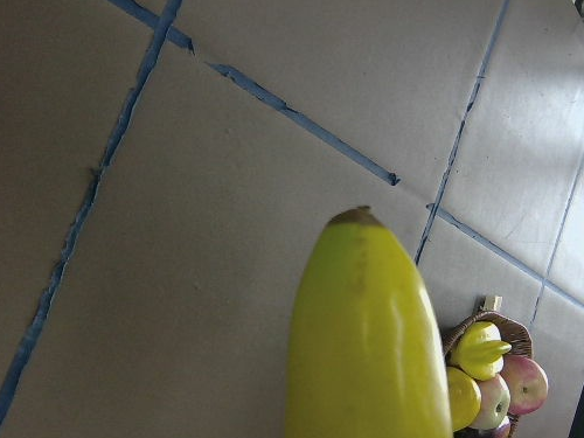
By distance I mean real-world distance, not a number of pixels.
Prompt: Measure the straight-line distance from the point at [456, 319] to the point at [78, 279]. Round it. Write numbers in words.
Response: fifty-two centimetres

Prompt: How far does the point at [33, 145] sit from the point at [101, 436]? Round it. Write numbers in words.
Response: twenty-two centimetres

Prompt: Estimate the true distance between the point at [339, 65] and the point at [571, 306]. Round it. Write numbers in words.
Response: eighty centimetres

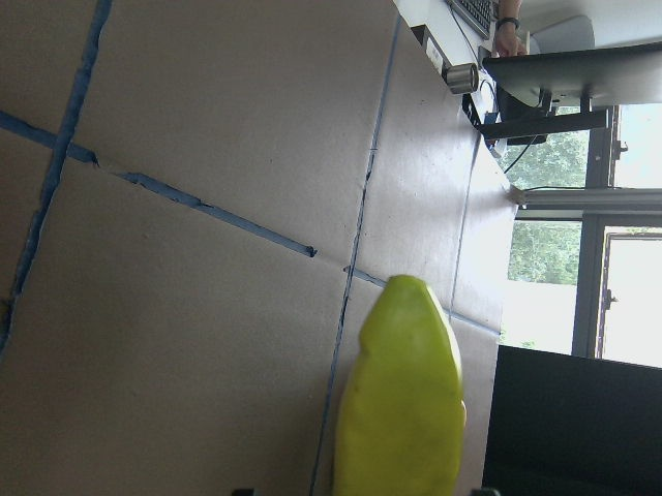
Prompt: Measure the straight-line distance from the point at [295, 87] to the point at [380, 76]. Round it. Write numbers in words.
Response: twenty centimetres

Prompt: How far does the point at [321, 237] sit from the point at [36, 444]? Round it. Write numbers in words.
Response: thirty-six centimetres

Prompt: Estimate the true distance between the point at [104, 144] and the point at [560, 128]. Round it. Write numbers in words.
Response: one hundred six centimetres

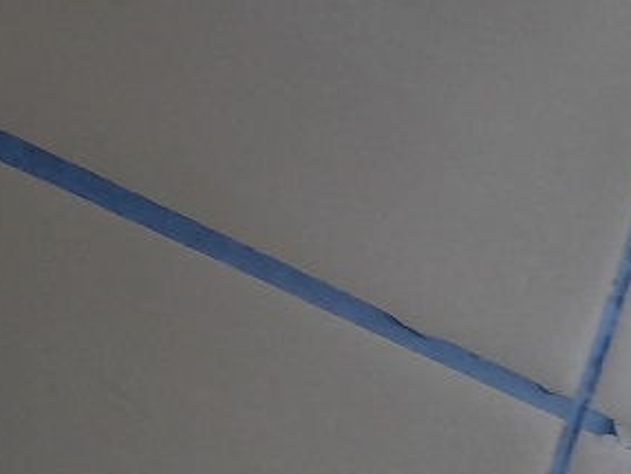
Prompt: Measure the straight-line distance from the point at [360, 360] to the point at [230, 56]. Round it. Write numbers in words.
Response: thirteen centimetres

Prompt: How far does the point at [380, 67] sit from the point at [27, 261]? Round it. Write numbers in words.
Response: sixteen centimetres

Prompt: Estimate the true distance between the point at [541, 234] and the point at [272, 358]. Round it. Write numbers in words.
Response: fourteen centimetres

